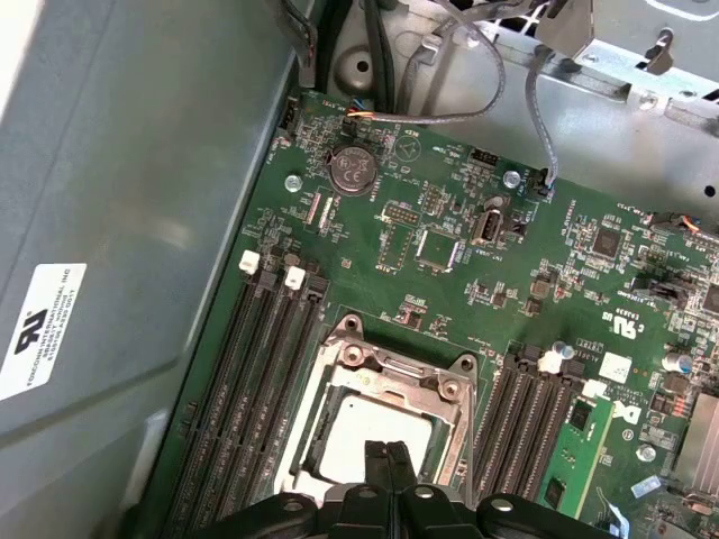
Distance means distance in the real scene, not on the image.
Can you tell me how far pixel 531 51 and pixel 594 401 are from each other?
6.65 inches

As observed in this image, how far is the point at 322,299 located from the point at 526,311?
0.307ft

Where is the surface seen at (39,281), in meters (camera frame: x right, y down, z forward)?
(-0.065, 0.001, 0.089)

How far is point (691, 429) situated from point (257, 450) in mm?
198

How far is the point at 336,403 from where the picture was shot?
19.8cm

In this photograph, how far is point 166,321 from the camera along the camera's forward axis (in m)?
0.164

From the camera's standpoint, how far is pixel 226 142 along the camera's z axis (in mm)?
161

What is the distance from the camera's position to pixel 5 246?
0.077 metres

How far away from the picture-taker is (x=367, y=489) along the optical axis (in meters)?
0.109

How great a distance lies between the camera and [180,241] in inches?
6.00

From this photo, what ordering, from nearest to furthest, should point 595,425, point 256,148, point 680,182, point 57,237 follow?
point 57,237, point 595,425, point 256,148, point 680,182

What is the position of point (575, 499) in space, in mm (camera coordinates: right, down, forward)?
(85, 88, 172)

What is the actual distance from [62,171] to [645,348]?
231 millimetres

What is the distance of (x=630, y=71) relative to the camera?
130 millimetres

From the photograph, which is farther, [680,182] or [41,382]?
[680,182]

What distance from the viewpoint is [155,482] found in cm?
20.1

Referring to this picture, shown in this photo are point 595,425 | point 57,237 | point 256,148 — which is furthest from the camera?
point 256,148

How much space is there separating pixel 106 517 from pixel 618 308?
9.54 inches

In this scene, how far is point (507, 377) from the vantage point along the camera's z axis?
0.199 m

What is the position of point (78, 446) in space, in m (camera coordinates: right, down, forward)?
(-0.083, 0.050, 0.129)

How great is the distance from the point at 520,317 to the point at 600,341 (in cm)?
3.9

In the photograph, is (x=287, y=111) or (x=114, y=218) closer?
(x=114, y=218)

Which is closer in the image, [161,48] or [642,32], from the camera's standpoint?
[161,48]
